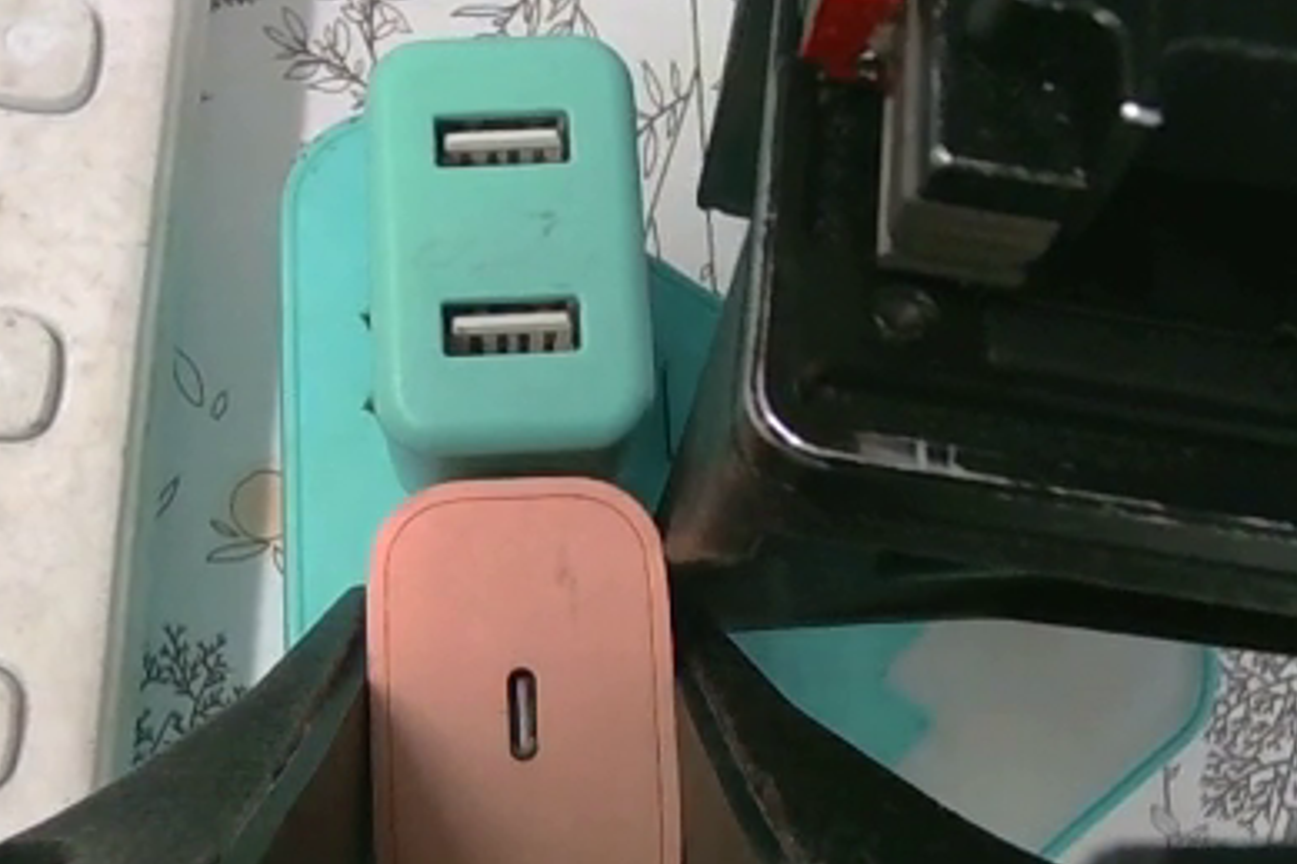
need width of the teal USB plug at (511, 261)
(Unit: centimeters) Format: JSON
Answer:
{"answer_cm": 2.5}
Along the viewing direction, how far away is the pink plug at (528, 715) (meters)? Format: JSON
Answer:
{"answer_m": 0.118}
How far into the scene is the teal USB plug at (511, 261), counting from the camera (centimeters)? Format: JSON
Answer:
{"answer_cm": 11.7}
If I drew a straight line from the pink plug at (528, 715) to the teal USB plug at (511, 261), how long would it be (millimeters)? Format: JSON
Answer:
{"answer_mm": 41}
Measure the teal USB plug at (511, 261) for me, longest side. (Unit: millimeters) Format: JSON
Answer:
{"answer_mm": 38}
